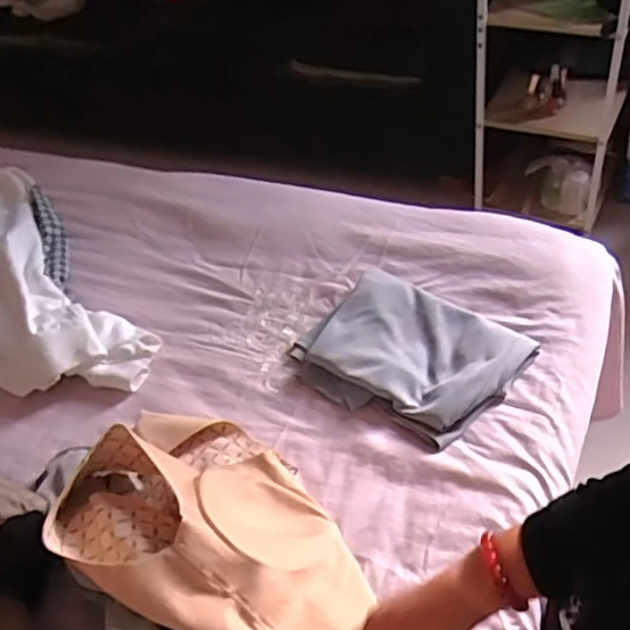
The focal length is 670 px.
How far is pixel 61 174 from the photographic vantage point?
1.232 meters

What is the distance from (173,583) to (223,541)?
5.2 cm

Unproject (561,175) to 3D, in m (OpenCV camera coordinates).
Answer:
(0.657, -0.370, 1.753)

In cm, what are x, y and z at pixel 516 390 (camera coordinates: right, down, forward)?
(23.7, 8.8, 75.5)

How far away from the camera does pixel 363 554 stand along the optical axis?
0.649m

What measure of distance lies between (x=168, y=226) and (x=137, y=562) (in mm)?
609

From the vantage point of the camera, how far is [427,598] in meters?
0.400

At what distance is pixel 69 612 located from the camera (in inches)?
25.87

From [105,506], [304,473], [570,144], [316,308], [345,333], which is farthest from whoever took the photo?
[570,144]

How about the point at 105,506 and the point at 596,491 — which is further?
the point at 105,506

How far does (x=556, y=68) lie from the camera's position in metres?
1.627

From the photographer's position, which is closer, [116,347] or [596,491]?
[596,491]

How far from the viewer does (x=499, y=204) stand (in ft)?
6.039

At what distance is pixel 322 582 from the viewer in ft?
1.947

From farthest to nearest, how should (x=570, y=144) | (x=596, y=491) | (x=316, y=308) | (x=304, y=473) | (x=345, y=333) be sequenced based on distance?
(x=570, y=144) > (x=316, y=308) > (x=345, y=333) > (x=304, y=473) > (x=596, y=491)

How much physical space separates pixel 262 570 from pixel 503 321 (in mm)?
442

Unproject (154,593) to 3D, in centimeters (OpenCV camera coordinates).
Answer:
(-13.2, 23.3, 56.2)

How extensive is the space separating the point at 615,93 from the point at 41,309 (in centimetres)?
135.6

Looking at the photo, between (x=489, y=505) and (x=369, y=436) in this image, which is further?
(x=369, y=436)

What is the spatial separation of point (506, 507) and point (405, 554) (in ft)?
0.375

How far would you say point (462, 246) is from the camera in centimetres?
94.0

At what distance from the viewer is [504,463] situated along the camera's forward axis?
0.688 metres

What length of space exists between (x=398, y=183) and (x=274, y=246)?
1.148 metres
